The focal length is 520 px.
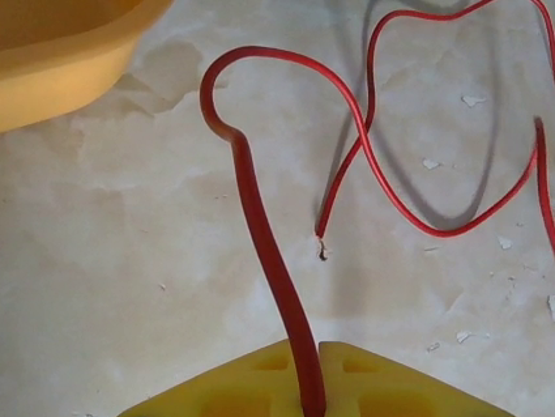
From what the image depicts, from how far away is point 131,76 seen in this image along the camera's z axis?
203 mm

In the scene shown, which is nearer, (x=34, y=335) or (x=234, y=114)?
(x=34, y=335)

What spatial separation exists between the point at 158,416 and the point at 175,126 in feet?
0.493

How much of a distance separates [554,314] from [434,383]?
209 millimetres

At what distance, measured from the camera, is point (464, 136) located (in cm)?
25.9

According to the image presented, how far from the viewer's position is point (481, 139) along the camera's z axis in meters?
0.263

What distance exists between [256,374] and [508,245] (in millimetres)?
207

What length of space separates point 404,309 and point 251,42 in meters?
0.134

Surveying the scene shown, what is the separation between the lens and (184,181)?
7.84 inches

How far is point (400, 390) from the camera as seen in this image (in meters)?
0.073

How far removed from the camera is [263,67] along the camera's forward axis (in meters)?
0.226

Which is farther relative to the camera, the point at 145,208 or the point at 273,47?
the point at 273,47

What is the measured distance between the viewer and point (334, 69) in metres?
0.240

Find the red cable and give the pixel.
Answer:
(294, 319)

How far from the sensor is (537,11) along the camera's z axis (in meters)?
0.313

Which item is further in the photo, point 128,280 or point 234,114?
point 234,114

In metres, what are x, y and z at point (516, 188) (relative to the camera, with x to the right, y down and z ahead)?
(0.126, -0.010, 0.262)

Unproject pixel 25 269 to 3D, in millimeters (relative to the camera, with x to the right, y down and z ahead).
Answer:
(-81, 20, 172)
